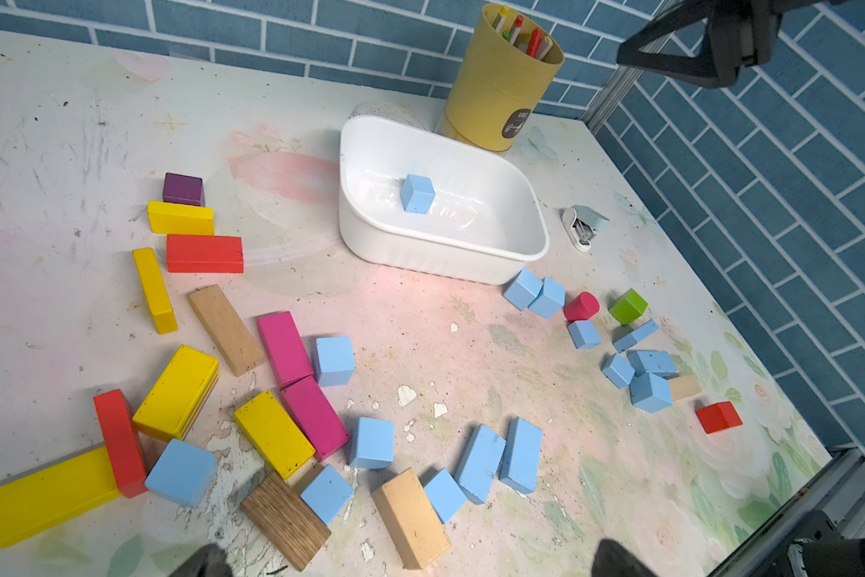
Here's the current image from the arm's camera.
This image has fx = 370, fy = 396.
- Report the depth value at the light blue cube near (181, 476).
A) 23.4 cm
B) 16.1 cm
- A) 23.4 cm
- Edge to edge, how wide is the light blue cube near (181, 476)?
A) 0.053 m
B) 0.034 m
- B) 0.034 m
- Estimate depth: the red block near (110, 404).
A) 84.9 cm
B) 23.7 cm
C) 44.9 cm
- B) 23.7 cm
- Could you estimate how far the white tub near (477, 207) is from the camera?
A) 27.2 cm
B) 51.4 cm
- B) 51.4 cm
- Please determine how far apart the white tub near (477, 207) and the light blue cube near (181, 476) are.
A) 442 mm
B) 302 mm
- A) 442 mm
